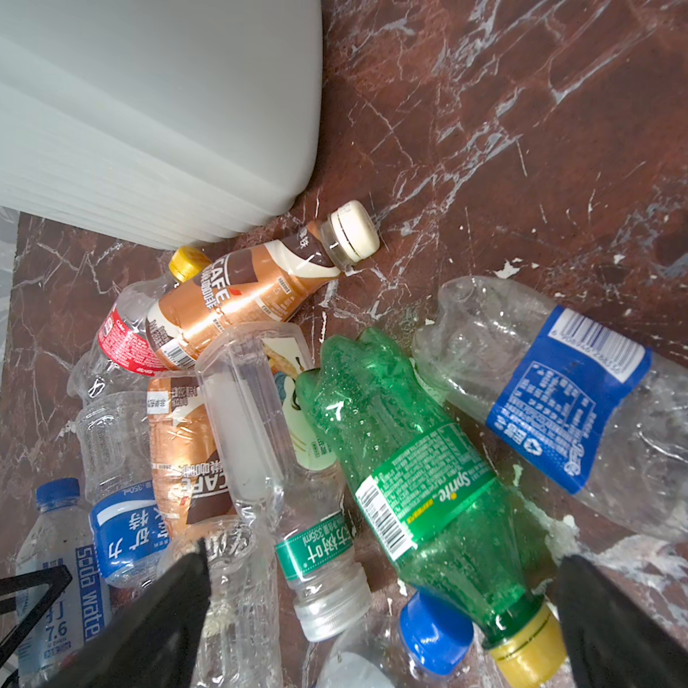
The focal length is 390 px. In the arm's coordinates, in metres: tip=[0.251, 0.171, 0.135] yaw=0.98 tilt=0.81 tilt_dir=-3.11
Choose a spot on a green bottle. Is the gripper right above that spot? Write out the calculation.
Green bottle: at (428, 492)
Spot straight below the gripper: (469, 511)
Offset right in the image ≈ -0.015 m
Offset up in the image ≈ 0.007 m
Image right, in the arm's axes = (cos(yaw), sin(yaw)) = (cos(0.98), sin(0.98)) = (0.557, 0.830)
Image up, in the arm's axes = (-sin(yaw), cos(yaw)) = (-0.830, 0.557)
Move = offset right · image right + offset up · image up = -0.015 · (0.557, 0.830) + 0.007 · (-0.830, 0.557) = (-0.014, -0.009) m
New position = tip + move = (0.251, 0.171) + (-0.014, -0.009) = (0.237, 0.162) m
Length of the move = √((-0.014)² + (-0.009)²) = 0.017 m
Lined up (within 0.02 m)? 0.017 < 0.02, so yes
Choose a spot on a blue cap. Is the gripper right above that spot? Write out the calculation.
Blue cap: at (435, 629)
Spot straight below the gripper: (469, 511)
Offset right in the image ≈ -0.021 m
Offset up in the image ≈ -0.049 m
Image right, in the arm's axes = (cos(yaw), sin(yaw)) = (cos(0.98), sin(0.98)) = (0.557, 0.830)
Image up, in the arm's axes = (-sin(yaw), cos(yaw)) = (-0.830, 0.557)
Move = offset right · image right + offset up · image up = -0.021 · (0.557, 0.830) + (-0.049) · (-0.830, 0.557) = (0.029, -0.045) m
New position = tip + move = (0.251, 0.171) + (0.029, -0.045) = (0.280, 0.126) m
Length of the move = √(0.029² + (-0.045)²) = 0.054 m
Lined up (within 0.02 m)? 0.054 ≥ 0.02, so no
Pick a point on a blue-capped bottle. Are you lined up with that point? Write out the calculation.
Blue-capped bottle: at (628, 429)
Spot straight below the gripper: (469, 511)
Offset right in the image ≈ 0.057 m
Offset up in the image ≈ 0.030 m
Image right, in the arm's axes = (cos(yaw), sin(yaw)) = (cos(0.98), sin(0.98)) = (0.557, 0.830)
Image up, in the arm's axes = (-sin(yaw), cos(yaw)) = (-0.830, 0.557)
Move = offset right · image right + offset up · image up = 0.057 · (0.557, 0.830) + 0.030 · (-0.830, 0.557) = (0.007, 0.064) m
New position = tip + move = (0.251, 0.171) + (0.007, 0.064) = (0.258, 0.235) m
Length of the move = √(0.007² + 0.064²) = 0.064 m
Lined up (within 0.02 m)? 0.064 ≥ 0.02, so no
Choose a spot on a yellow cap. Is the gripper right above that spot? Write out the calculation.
Yellow cap: at (528, 655)
Spot straight below the gripper: (469, 511)
Offset right in the image ≈ 0.017 m
Offset up in the image ≈ -0.049 m
Image right, in the arm's axes = (cos(yaw), sin(yaw)) = (cos(0.98), sin(0.98)) = (0.557, 0.830)
Image up, in the arm's axes = (-sin(yaw), cos(yaw)) = (-0.830, 0.557)
Move = offset right · image right + offset up · image up = 0.017 · (0.557, 0.830) + (-0.049) · (-0.830, 0.557) = (0.050, -0.013) m
New position = tip + move = (0.251, 0.171) + (0.050, -0.013) = (0.301, 0.158) m
Length of the move = √(0.050² + (-0.013)²) = 0.052 m
Lined up (within 0.02 m)? 0.052 ≥ 0.02, so no
